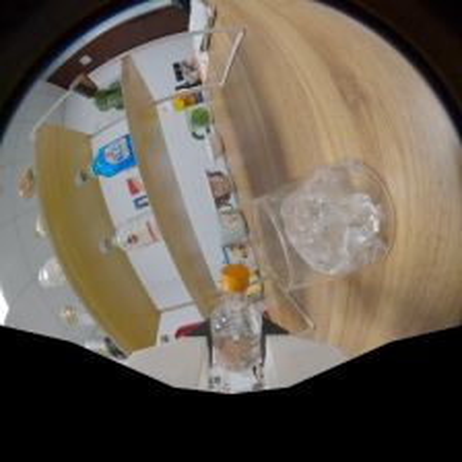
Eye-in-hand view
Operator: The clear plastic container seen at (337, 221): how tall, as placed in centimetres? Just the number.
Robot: 7.6
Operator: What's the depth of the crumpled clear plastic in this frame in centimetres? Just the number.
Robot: 8.4
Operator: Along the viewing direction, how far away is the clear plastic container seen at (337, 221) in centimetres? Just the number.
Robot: 8.3
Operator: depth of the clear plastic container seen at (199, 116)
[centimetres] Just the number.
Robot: 49.8
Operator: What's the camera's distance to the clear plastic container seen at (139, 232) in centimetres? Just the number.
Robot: 17.9
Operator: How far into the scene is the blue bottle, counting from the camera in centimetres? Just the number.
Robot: 14.8
